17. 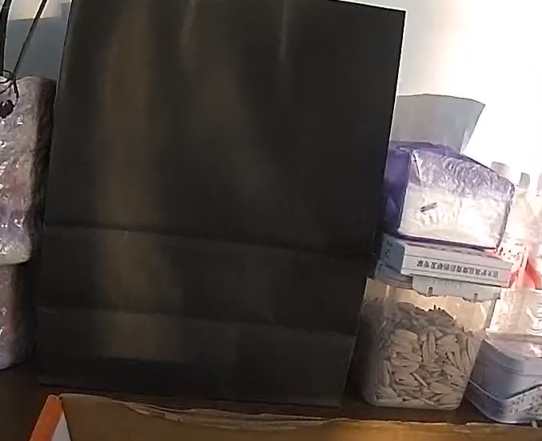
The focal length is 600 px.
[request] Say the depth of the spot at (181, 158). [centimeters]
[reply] roughly 44.6 cm
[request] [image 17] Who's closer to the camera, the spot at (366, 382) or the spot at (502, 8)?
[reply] the spot at (366, 382)
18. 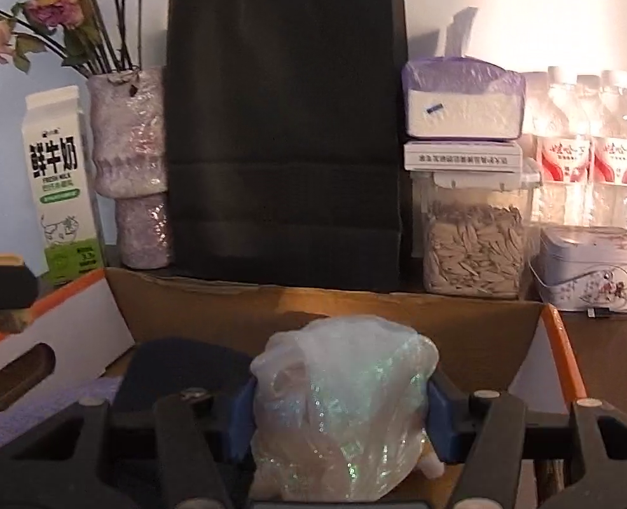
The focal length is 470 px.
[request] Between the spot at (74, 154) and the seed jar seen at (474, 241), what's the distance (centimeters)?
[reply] roughly 44.6 cm
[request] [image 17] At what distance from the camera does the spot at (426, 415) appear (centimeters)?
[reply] roughly 48.7 cm
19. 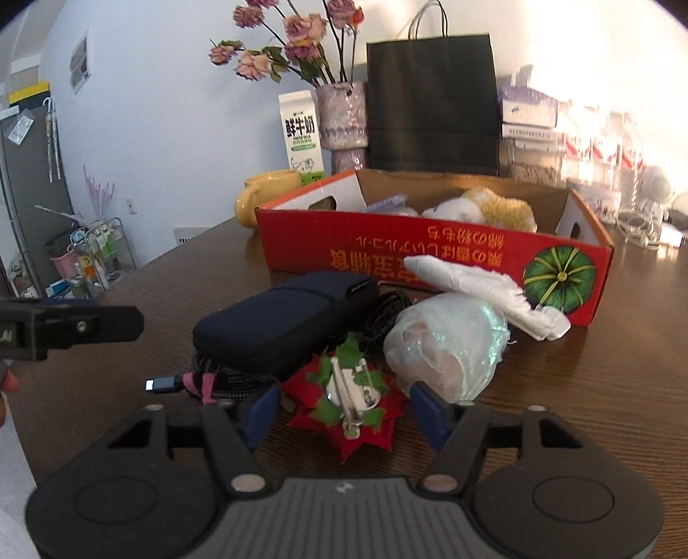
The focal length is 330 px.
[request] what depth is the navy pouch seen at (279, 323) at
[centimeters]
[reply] roughly 17.3 cm
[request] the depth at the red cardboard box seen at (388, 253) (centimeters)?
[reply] roughly 27.2 cm
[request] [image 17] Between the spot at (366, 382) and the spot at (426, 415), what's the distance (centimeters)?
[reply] roughly 6.1 cm
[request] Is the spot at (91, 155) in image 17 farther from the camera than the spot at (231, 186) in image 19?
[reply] no
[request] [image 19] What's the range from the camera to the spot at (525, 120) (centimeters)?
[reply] roughly 44.7 cm
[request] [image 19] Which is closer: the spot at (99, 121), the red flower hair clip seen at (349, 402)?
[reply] the red flower hair clip seen at (349, 402)
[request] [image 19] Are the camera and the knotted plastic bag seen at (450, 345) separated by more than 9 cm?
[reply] yes
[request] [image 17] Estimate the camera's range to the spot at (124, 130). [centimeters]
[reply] roughly 43.7 cm
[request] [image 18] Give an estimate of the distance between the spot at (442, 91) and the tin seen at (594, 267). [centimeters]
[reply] roughly 20.8 cm
